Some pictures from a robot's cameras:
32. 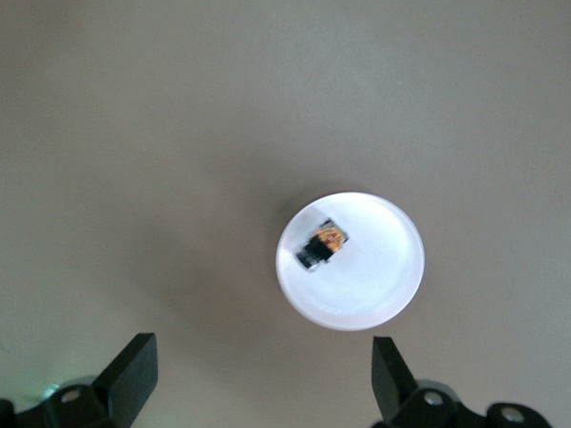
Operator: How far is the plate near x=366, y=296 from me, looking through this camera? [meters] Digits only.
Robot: 0.490
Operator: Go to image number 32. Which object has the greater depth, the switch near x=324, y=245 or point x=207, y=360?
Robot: point x=207, y=360
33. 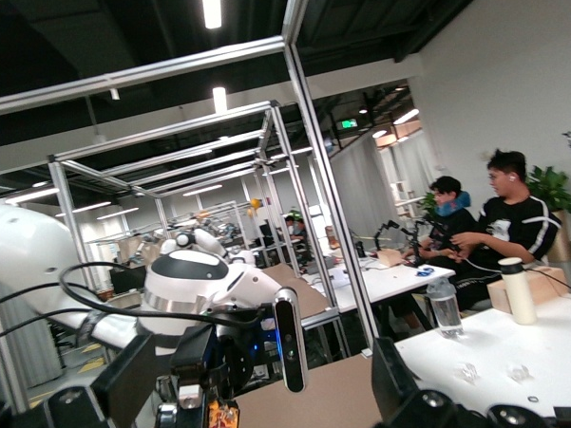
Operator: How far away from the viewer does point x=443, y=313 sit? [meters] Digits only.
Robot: 1.259
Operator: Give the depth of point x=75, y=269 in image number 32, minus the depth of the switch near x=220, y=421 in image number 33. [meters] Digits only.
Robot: 0.214
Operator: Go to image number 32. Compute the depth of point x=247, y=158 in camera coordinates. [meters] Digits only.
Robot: 0.476
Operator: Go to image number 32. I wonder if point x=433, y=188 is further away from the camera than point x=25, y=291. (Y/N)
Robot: N.
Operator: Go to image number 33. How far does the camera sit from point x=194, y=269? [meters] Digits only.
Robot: 0.422
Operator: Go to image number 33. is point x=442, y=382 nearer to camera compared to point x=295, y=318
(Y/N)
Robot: N.
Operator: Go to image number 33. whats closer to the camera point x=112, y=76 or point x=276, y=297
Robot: point x=276, y=297
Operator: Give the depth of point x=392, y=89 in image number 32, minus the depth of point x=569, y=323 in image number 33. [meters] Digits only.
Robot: -0.678
